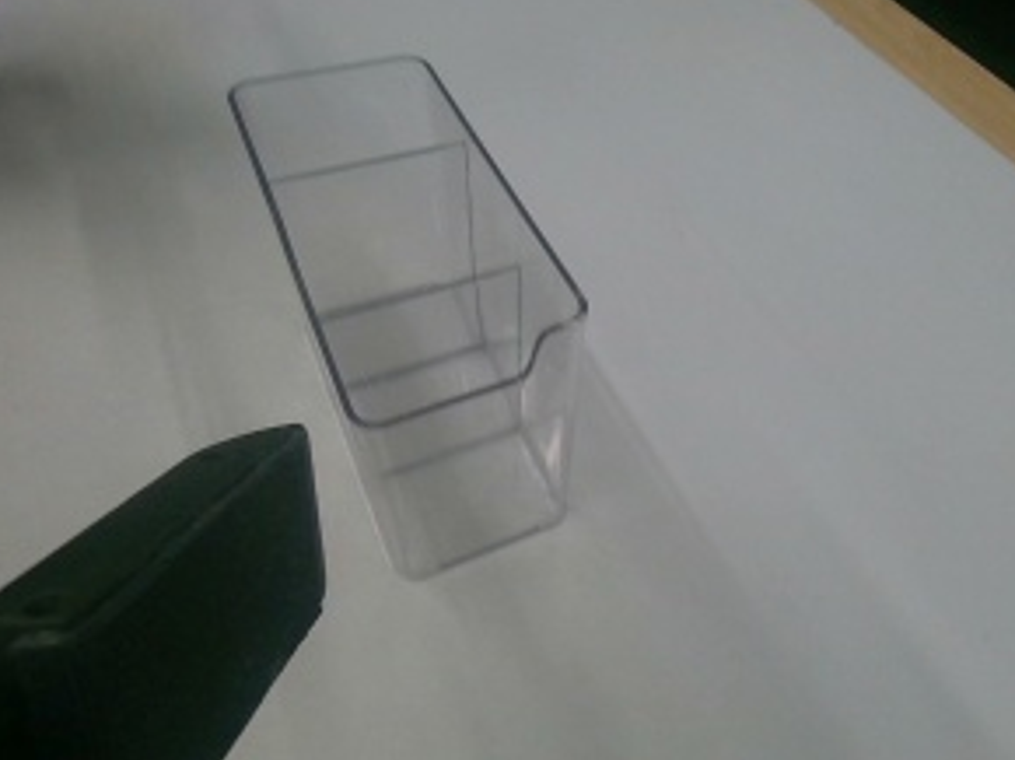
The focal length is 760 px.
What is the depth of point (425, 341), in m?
0.31
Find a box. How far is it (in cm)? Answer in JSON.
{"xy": [428, 309], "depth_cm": 31.9}
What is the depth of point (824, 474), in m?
0.29
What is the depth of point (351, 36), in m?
0.44
